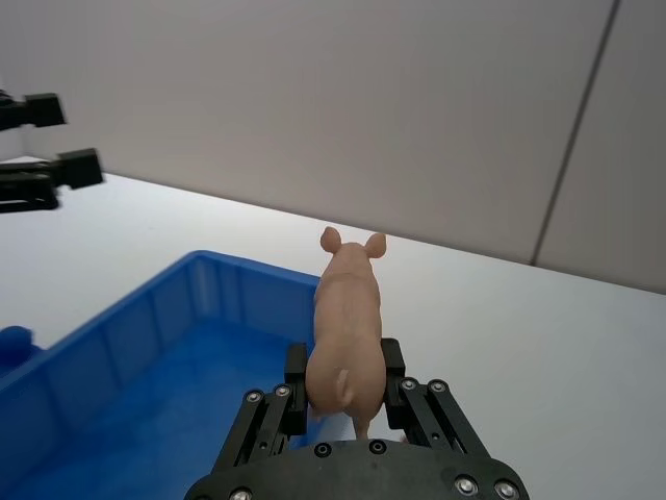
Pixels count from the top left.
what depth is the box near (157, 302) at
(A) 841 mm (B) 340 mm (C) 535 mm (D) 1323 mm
B
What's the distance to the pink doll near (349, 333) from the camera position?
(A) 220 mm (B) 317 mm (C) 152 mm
C
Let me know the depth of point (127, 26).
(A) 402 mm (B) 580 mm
B
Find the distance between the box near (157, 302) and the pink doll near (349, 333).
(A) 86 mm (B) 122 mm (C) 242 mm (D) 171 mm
C
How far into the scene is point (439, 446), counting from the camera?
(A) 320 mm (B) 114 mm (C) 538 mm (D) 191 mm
B
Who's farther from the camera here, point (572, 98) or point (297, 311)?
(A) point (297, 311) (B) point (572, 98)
B
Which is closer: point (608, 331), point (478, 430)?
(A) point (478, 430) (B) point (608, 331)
A
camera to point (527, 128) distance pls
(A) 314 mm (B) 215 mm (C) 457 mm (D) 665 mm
C
